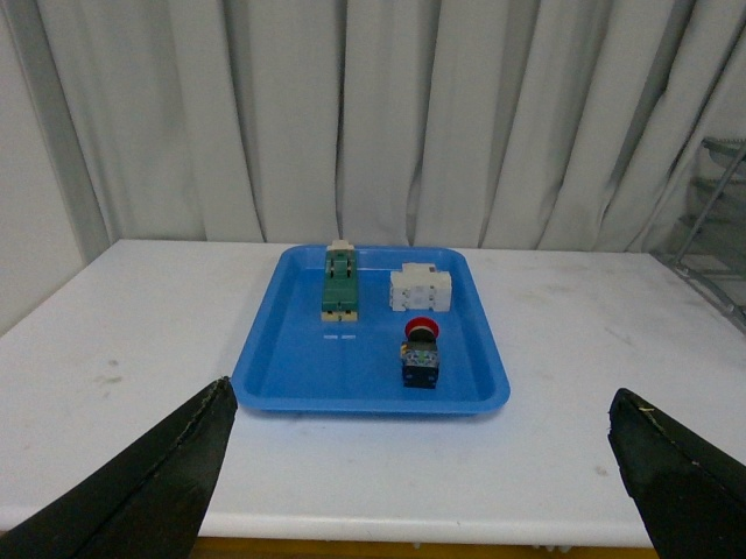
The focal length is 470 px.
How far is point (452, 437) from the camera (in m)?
0.423
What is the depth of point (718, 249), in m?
0.667
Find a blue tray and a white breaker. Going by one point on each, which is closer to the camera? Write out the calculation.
Blue tray: at (301, 363), depth ≈ 50.6 cm
White breaker: at (421, 285), depth ≈ 58.0 cm
Comparison: 50.6 < 58.0
Closer: blue tray
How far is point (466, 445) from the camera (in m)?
0.416
